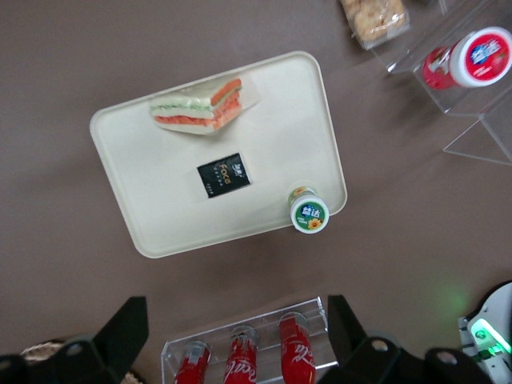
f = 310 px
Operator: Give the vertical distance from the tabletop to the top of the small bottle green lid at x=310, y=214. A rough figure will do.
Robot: roughly 9 centimetres
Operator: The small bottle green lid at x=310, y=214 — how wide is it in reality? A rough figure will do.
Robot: roughly 5 centimetres
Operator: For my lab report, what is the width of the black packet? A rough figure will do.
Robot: roughly 7 centimetres
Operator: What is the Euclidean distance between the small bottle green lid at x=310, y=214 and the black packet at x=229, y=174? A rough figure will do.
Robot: roughly 14 centimetres
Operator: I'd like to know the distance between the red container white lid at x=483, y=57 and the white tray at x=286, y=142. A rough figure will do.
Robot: roughly 27 centimetres
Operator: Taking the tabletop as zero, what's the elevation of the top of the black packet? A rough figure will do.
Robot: roughly 3 centimetres
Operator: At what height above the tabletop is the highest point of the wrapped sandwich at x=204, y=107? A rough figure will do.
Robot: roughly 11 centimetres
